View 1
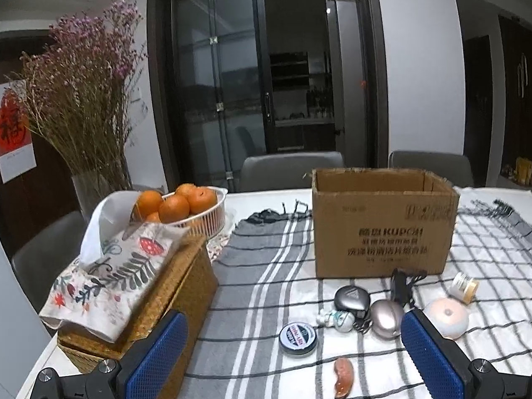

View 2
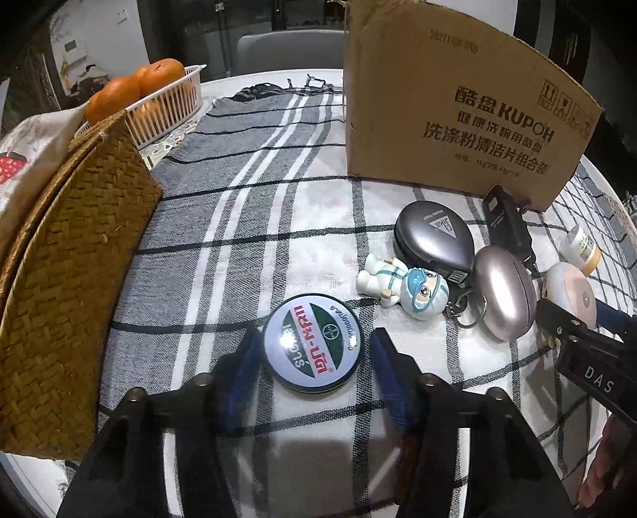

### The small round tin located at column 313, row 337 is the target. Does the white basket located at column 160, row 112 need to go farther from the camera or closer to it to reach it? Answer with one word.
Closer.

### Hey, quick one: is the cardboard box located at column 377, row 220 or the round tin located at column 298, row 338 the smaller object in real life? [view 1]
The round tin.

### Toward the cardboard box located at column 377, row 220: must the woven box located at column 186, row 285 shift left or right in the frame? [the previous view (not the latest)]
Right.

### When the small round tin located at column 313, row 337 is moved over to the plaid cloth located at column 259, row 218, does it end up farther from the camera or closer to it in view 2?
Farther.

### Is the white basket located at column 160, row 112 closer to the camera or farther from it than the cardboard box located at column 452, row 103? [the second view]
Farther.

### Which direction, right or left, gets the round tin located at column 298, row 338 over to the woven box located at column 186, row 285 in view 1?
Left.

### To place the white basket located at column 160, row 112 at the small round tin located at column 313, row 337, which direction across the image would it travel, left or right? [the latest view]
Right.

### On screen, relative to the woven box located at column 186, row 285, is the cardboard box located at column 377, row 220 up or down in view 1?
Up.

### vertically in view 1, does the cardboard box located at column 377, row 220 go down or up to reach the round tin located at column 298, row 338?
Down.

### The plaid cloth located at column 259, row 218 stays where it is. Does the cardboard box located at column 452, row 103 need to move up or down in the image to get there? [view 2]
Down.

